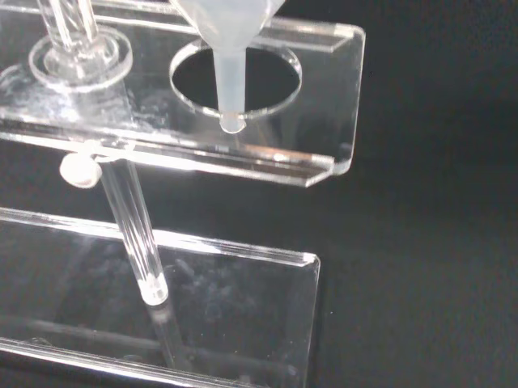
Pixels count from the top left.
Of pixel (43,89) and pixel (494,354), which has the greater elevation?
Pixel (43,89)
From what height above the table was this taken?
28cm
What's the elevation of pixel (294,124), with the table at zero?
18cm
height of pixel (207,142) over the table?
18cm
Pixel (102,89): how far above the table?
18cm
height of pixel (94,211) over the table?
0cm
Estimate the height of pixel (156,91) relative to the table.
18cm
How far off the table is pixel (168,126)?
18cm
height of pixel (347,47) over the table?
18cm
